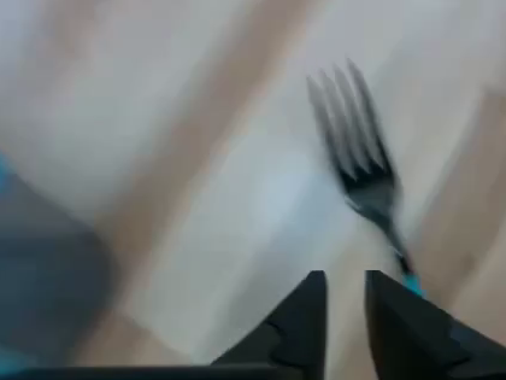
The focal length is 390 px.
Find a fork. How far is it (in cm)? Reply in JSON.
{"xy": [342, 101], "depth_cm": 19.8}
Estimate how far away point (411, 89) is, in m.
0.195
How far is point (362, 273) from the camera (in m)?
0.189
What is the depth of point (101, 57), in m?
0.215
